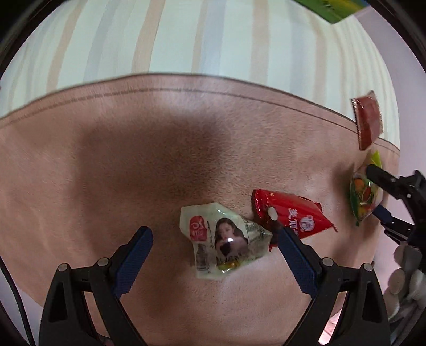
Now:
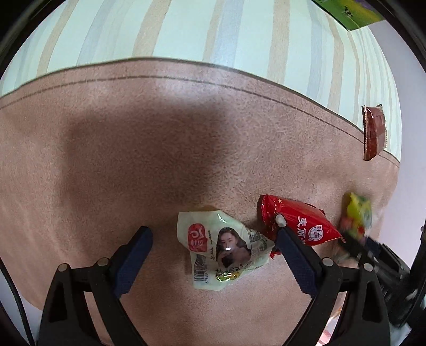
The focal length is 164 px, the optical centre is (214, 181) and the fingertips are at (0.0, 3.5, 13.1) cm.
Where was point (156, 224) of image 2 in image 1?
[162, 219]
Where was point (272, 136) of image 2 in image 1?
[260, 132]
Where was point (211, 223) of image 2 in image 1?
[210, 214]
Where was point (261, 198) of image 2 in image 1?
[254, 193]
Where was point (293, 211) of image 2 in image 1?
[284, 204]
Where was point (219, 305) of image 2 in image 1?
[223, 296]
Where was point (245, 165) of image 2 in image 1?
[238, 161]
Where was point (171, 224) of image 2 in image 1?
[175, 218]
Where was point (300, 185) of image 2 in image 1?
[294, 177]
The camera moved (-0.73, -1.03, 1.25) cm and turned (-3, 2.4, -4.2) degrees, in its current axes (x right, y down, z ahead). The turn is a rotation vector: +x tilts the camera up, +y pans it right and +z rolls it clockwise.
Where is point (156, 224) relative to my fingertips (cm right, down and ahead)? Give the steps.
Same point in image 1: (162, 219)
Lens distortion: small
Corrected for the turn = (162, 219) rotated by (3, -2.4, 4.2) degrees = (153, 206)
Shift in y = 206 − 224 = -18 px
Pixels from centre = 206 − 181 = 25 px
Depth = (focal length × move down − pixels from centre × move ahead) / shift = (164 × (-1.03) − 25 × 1.25) / (-18) = (-168.92 − 31.25) / (-18) = -200.17 / (-18) = 11.1 cm
Right of the camera ≈ -4.2 cm
Down from the camera ≈ 3.2 cm
Offset = (right, down, depth) − fingertips = (-4.2, 3.2, 11.1) − (0.0, 3.5, 13.1) = (-4.2, -0.3, -2.0) cm
Would closing now pinch that exact spot? maybe
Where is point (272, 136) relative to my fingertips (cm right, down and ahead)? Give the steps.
Same point in image 1: (260, 132)
Lens distortion: small
Corrected for the turn = (260, 132) rotated by (3, -2.4, 4.2) degrees = (257, 126)
Shift in x = 257 − 272 = -15 px
Pixels from centre = 257 − 214 = 43 px
Depth = (focal length × move right − pixels from centre × move ahead) / shift = (164 × (-0.73) − 43 × 1.25) / (-15) = (-119.72 − 53.75) / (-15) = -173.47 / (-15) = 11.6 cm
Right of the camera ≈ 4.4 cm
Down from the camera ≈ -3.4 cm
Offset = (right, down, depth) − fingertips = (4.4, -3.4, 11.6) − (0.0, 3.5, 13.1) = (4.4, -6.9, -1.5) cm
Would closing now pinch that exact spot? no
